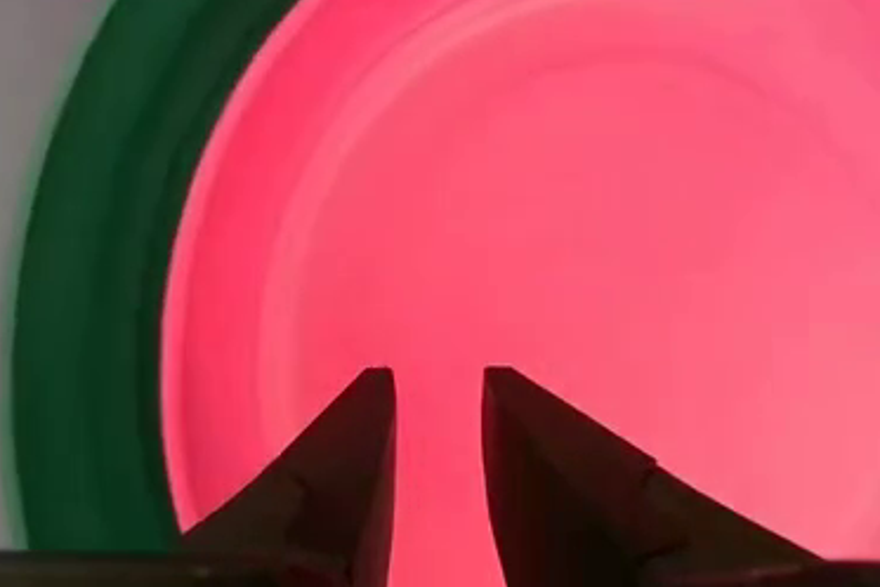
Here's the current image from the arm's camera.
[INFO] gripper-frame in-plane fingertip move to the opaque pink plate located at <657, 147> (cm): right by 4.8, up by 2.6
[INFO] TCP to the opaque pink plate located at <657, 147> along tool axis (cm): 5.4
